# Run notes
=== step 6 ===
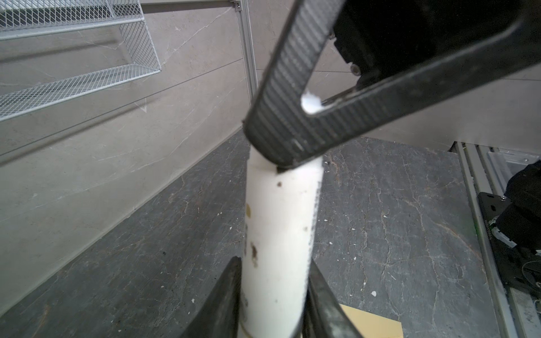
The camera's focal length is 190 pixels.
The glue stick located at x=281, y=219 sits 5.6 cm from the camera.
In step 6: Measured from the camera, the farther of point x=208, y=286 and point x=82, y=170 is point x=82, y=170.
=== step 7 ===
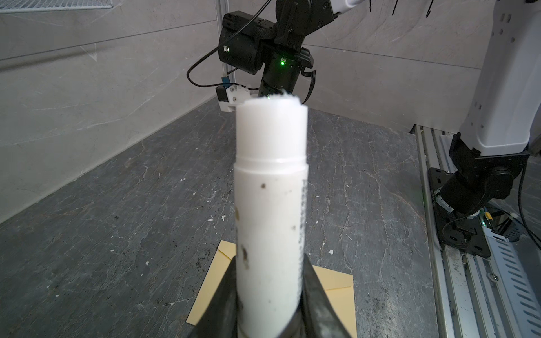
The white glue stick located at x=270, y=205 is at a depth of 5.5 cm.
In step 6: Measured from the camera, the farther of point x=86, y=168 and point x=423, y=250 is point x=86, y=168.
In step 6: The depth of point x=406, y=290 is 30.3 cm.
